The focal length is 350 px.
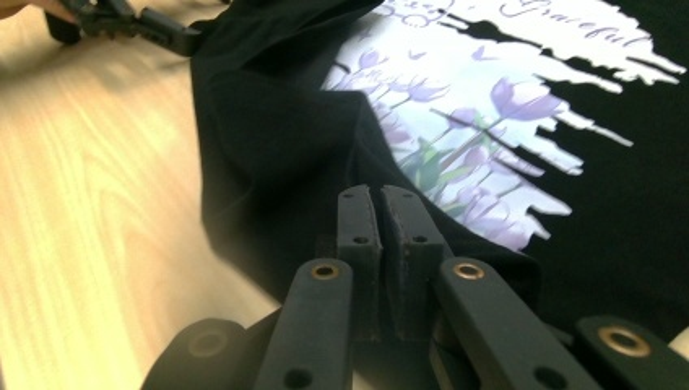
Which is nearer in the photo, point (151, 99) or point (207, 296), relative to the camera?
point (207, 296)

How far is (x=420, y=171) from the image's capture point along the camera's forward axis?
0.17 meters

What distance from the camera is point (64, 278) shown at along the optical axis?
176 mm

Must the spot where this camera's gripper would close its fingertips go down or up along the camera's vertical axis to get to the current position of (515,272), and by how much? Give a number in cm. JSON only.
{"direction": "down", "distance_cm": 1.8}

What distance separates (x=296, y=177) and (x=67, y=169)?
6.24 inches

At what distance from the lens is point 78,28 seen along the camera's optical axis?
0.31 metres

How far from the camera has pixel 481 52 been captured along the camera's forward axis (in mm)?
216

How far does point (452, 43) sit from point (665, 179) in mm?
136

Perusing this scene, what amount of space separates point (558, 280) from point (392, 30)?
0.622 feet

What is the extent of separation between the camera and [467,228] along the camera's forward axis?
0.488 ft

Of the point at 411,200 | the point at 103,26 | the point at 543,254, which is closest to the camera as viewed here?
the point at 411,200

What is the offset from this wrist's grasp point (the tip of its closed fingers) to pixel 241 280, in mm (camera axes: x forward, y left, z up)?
(48, 55, -32)

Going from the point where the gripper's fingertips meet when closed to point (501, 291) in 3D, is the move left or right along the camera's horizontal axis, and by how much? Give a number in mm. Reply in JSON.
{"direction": "right", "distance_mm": 20}

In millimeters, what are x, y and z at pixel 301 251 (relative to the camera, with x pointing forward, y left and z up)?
(160, 19, -26)

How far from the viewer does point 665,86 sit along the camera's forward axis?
17.7 centimetres

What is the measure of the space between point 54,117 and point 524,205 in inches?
12.47

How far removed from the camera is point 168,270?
0.556ft

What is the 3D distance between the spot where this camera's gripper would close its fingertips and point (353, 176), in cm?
6.6

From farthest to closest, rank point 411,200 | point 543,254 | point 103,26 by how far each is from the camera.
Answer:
point 103,26 → point 543,254 → point 411,200

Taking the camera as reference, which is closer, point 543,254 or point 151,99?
point 543,254

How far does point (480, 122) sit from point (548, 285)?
3.55 inches

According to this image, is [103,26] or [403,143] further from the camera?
[103,26]

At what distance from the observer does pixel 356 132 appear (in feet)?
0.63

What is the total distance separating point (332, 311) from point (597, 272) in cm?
12.3

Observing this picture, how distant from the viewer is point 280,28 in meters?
0.26

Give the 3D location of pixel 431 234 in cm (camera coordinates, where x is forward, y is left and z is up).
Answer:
(7.9, -2.0, -0.9)

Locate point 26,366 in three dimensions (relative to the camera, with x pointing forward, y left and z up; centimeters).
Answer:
(15.4, 13.8, -7.5)
